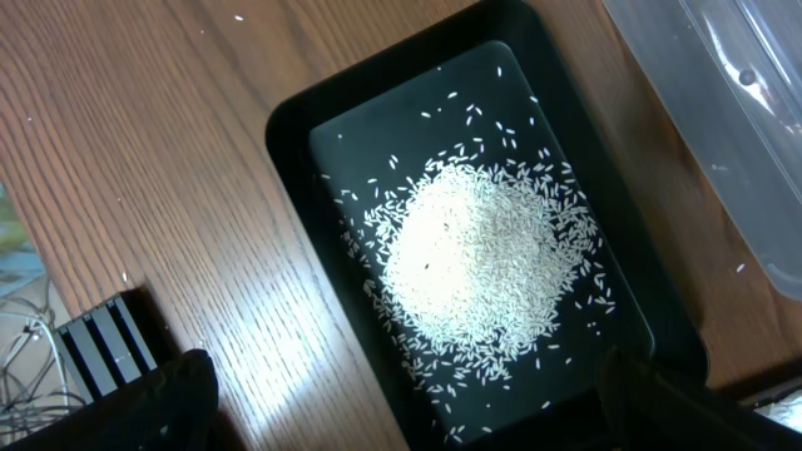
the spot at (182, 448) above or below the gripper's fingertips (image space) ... below
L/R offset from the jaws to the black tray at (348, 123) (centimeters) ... left by 4
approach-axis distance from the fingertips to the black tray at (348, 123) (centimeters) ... 22
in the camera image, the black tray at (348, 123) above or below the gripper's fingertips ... above
